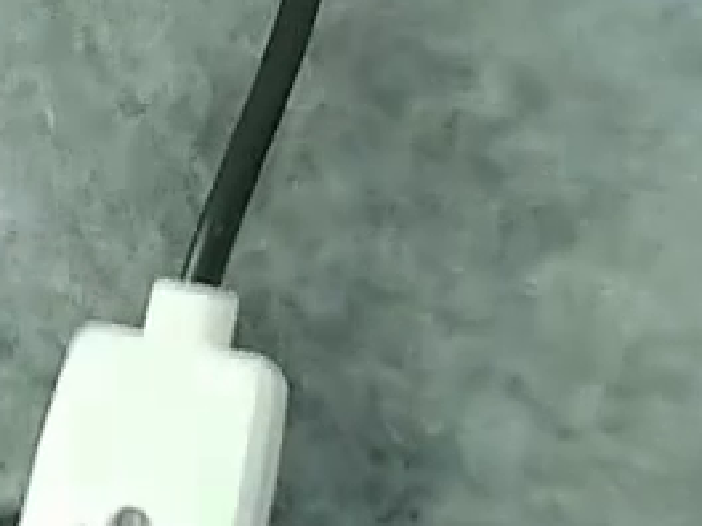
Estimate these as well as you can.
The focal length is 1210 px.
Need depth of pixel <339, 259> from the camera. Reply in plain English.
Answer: The z-distance from the camera to pixel <339, 259> is 0.164 meters.
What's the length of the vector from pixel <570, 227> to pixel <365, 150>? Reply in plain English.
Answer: The distance from pixel <570, 227> to pixel <365, 150> is 0.029 meters.
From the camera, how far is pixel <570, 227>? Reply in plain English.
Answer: In camera coordinates, pixel <570, 227> has a depth of 0.169 meters.
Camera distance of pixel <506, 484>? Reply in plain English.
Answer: The camera sees pixel <506, 484> at a depth of 0.167 meters.
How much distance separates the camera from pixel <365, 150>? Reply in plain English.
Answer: The estimated depth of pixel <365, 150> from the camera is 0.165 meters.
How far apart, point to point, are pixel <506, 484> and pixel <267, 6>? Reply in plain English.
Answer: The distance from pixel <506, 484> to pixel <267, 6> is 0.071 meters.
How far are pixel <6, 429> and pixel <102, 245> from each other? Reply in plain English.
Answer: Straight-line distance, pixel <6, 429> to pixel <102, 245>: 0.028 meters.
